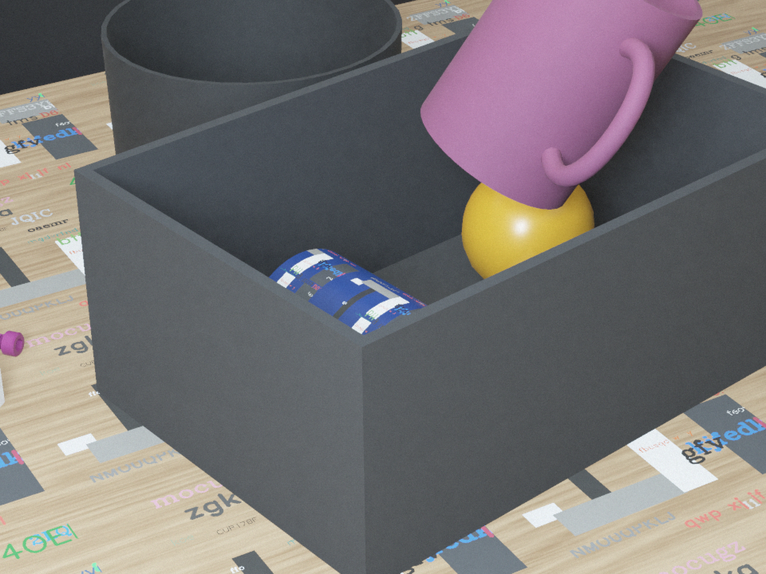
distance camera to the mug seen at (552, 90): 840 mm.
the spot at (586, 0) observed depth: 821 mm.
real distance the mug seen at (552, 90) to the spot at (526, 145): 30 mm.
the spot at (733, 376) camera depth: 882 mm.
3D distance between the spot at (242, 16) and the spot at (586, 0): 349 mm.
depth of the spot at (526, 145): 853 mm.
measured distance the spot at (733, 376) to the spot at (536, 517): 145 mm.
the spot at (242, 16) depth beyond the spot at (536, 517): 322 mm.
